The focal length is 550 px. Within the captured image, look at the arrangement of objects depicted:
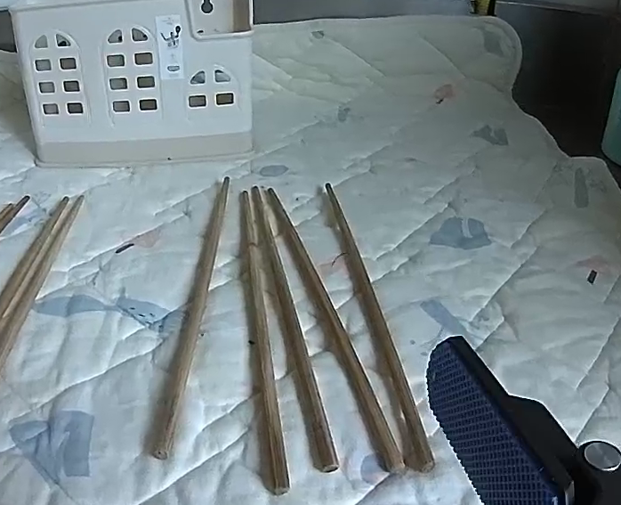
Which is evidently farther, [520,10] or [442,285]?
[520,10]

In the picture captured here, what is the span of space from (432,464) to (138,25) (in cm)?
35.1

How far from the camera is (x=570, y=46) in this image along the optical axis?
0.575 m

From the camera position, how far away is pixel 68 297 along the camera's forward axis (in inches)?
11.91

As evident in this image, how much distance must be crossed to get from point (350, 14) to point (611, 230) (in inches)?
13.54

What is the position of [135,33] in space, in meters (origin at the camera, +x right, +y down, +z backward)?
(-0.128, -0.165, -0.374)

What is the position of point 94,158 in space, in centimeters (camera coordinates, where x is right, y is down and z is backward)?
(-18.1, -7.9, -43.2)

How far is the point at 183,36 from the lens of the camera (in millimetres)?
384

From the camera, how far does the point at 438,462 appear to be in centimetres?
23.0

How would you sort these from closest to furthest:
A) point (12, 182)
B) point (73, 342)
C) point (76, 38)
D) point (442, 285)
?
point (73, 342) → point (442, 285) → point (76, 38) → point (12, 182)

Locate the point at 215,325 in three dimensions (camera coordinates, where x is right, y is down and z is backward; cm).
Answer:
(-5.1, 4.0, -29.4)

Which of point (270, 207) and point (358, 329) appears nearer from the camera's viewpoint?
point (358, 329)

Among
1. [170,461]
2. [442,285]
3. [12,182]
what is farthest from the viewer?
[12,182]

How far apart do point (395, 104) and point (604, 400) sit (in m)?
0.387

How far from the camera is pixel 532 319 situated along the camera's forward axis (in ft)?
1.000

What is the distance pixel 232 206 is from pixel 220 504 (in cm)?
23.0

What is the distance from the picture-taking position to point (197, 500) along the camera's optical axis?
0.686 ft

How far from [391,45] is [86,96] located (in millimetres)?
323

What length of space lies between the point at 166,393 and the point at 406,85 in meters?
0.440

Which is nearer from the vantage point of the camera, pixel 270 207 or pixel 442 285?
pixel 442 285

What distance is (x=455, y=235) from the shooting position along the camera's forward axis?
370 millimetres

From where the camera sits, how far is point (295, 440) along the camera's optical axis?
0.784 feet

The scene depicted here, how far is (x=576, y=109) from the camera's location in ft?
1.981
